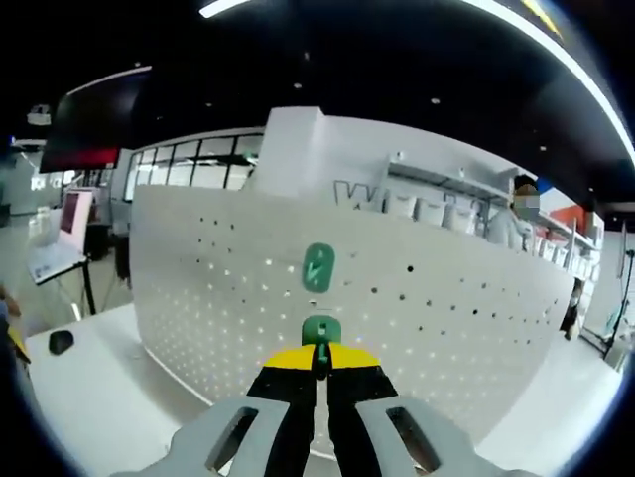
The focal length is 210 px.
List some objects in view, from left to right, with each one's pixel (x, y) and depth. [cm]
white storage bin: [398, 205]; 188.0 cm
white storage bin: [430, 212]; 183.8 cm
white storage bin: [456, 218]; 173.5 cm
white pegboard: [461, 324]; 15.6 cm
metal wall shelf: [469, 187]; 188.1 cm

